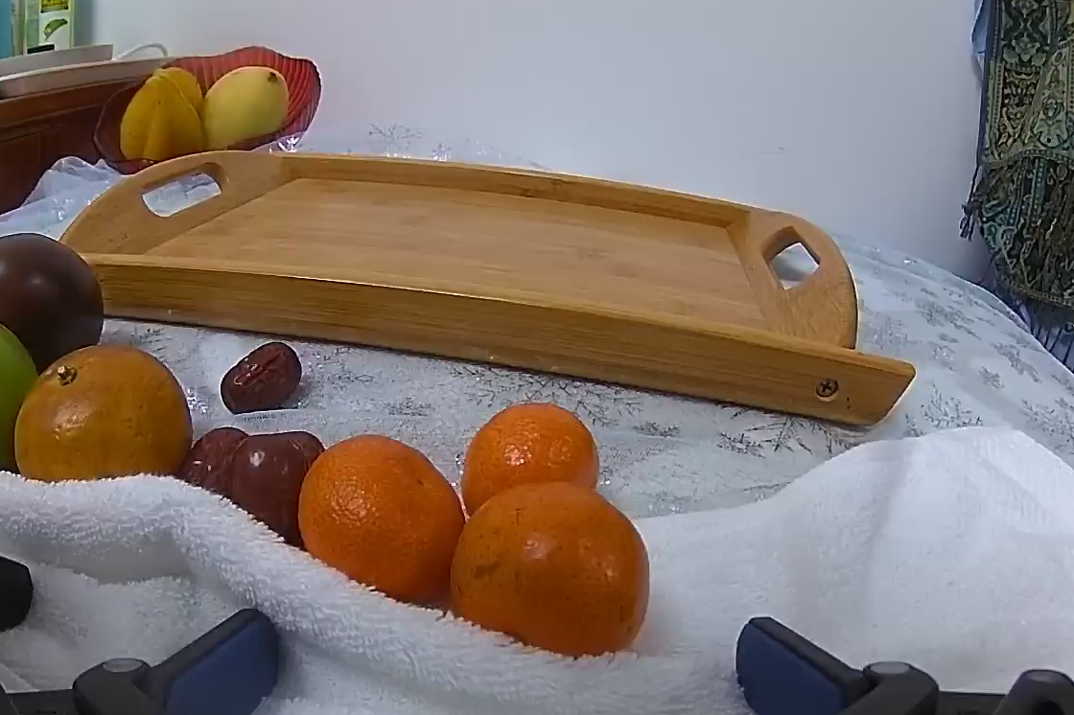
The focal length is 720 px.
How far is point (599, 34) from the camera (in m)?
0.675
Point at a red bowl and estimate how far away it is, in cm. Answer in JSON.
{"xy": [107, 138], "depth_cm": 54.5}
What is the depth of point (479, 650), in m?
0.133
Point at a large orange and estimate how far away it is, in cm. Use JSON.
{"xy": [549, 566], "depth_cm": 13.4}
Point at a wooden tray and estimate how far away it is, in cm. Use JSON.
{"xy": [603, 281], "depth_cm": 32.1}
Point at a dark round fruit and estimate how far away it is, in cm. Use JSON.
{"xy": [33, 285], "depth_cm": 20.3}
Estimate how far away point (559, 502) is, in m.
0.144
